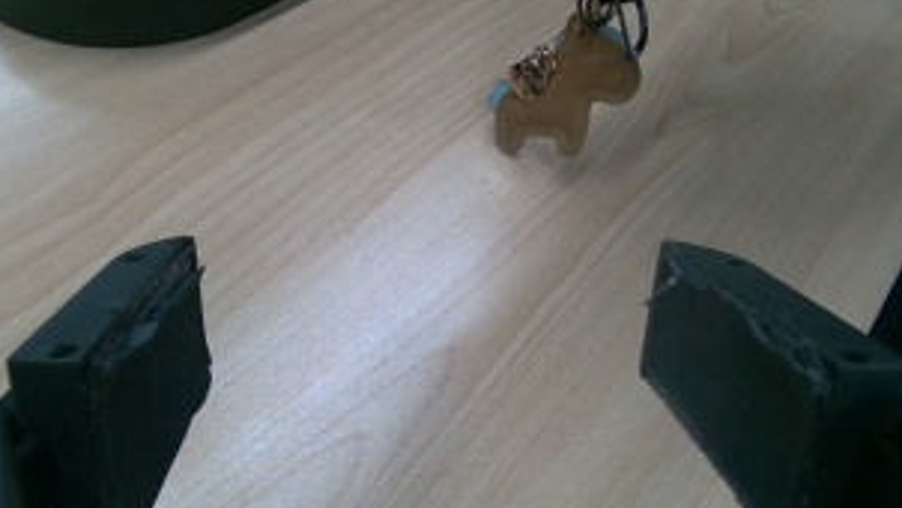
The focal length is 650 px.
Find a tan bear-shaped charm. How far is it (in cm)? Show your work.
Position in the image: (580, 73)
Endpoints: (505, 150), (619, 36)
Size in the image = √((619 − 505)² + (150 − 36)²) = 161 px
Actual size ≈ 5.6 cm
Depth = focal length × actual size ÷ size in the image = 650 × 5.6 ÷ 161 = 22.6 cm
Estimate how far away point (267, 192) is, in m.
0.227
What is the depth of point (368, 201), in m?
0.230
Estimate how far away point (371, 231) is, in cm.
22.3
